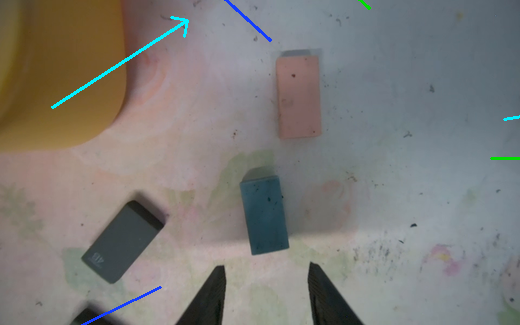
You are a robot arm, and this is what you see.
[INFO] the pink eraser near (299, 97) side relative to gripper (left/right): right
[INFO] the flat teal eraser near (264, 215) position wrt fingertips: right 1 mm, up 12 mm, forward 28 mm
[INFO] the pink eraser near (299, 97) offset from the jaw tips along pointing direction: 54 mm
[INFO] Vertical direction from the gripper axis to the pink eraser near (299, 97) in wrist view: up
